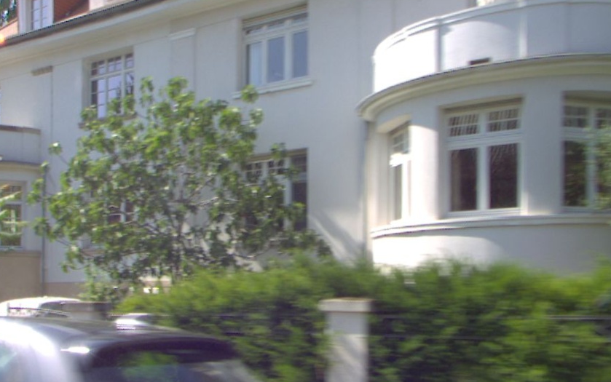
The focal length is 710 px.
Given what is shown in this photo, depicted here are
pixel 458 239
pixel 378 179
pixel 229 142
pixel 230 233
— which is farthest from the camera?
pixel 230 233

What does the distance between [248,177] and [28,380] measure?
13.6 m

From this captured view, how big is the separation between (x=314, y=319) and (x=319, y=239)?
7657 millimetres

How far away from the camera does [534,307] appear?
21.3ft

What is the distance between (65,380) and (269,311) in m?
5.08

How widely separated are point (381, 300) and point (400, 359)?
589mm

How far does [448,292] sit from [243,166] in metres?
8.27

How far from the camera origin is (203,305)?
7995 millimetres

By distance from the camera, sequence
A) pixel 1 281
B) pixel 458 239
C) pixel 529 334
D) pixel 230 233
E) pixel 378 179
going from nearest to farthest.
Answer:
pixel 529 334, pixel 458 239, pixel 378 179, pixel 230 233, pixel 1 281

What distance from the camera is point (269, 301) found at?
7.59m

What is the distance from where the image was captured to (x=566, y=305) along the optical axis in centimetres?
647

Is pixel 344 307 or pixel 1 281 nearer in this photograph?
pixel 344 307

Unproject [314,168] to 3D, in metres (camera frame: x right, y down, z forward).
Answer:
(0.15, -0.43, 15.34)

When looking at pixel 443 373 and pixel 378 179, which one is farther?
pixel 378 179

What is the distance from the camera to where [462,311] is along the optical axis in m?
6.66

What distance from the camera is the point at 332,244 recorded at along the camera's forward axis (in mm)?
14915

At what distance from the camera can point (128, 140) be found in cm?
1392

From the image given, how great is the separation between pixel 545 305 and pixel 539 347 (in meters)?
0.38

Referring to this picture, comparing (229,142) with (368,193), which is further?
(368,193)

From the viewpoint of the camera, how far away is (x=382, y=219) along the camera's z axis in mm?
14065

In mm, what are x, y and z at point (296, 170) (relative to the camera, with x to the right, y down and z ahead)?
(-210, -387, 15048)

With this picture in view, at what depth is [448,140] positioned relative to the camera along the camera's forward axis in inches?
497

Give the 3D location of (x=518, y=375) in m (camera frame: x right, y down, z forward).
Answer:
(1.83, 1.54, 6.34)
